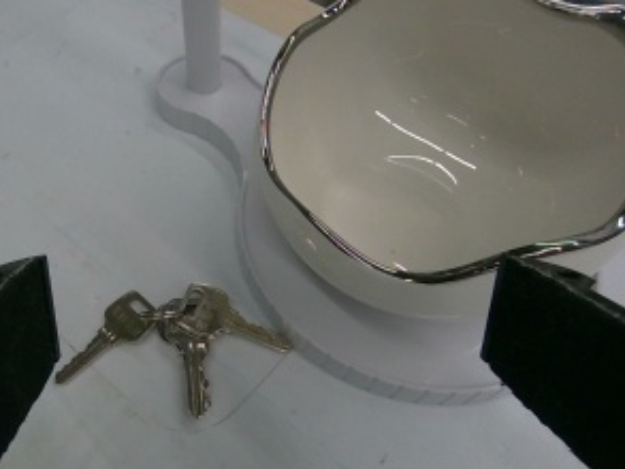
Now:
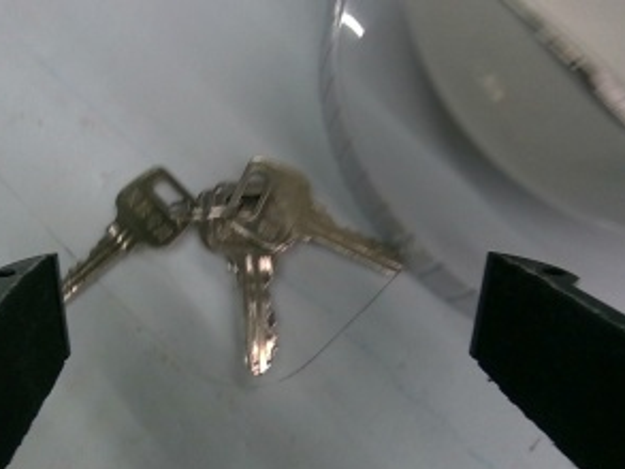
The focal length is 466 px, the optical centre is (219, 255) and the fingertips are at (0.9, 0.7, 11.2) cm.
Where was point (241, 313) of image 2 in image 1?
[185, 380]
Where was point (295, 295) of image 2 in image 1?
[222, 369]
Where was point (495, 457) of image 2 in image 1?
out of view
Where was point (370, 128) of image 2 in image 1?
[263, 263]
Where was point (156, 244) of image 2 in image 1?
[131, 338]
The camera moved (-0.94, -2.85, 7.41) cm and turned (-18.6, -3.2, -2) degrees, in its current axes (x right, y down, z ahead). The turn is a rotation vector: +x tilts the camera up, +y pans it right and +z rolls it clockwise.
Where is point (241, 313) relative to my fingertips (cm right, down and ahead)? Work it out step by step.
Same point in image 1: (185, 380)
Lens distortion: small
Without the rotation = (185, 380) rotated by (18.6, 3.2, 2) degrees = (210, 225)
Parallax in y = 225 - 313 = -88 px
Pixels from centre = 225 - 255 = -30 px
Depth = (focal length * move down - pixels from centre * move ahead) / parallax = (466 * (-2.85) - (-30) * 7.41) / (-88) = (-1328.1 - (-222.3)) / (-88) = -1105.8 / (-88) = 12.6 cm
Right of the camera = (x - centre x) * depth / focal length = (241 - 219) * 12.6 / 466 = 0.6 cm
Down from the camera = (y - centre y) * depth / focal length = (313 - 255) * 12.6 / 466 = 1.6 cm
From the fingertips = (right, down, depth) - fingertips = (0.6, 1.6, 12.6) - (0.9, 0.7, 11.2) = (-0.3, 0.9, 1.4) cm
Is that point where the fingertips would close? maybe
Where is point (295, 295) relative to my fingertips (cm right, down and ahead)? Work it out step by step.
Same point in image 1: (222, 369)
Lens distortion: small
Without the rotation = (222, 369) rotated by (18.6, 3.2, 2) degrees = (247, 216)
Parallax in y = 216 - 295 = -79 px
Pixels from centre = 216 - 255 = -39 px
Depth = (focal length * move down - pixels from centre * move ahead) / parallax = (466 * (-2.85) - (-39) * 7.41) / (-79) = (-1328.1 - (-288.99)) / (-79) = -1039.11 / (-79) = 13.2 cm
Right of the camera = (x - centre x) * depth / focal length = (295 - 219) * 13.2 / 466 = 2.2 cm
Down from the camera = (y - centre y) * depth / focal length = (295 - 255) * 13.2 / 466 = 1.1 cm
From the fingertips = (right, down, depth) - fingertips = (2.2, 1.1, 13.2) - (0.9, 0.7, 11.2) = (1.3, 0.4, 2.0) cm
Is that point where the fingertips would close? no
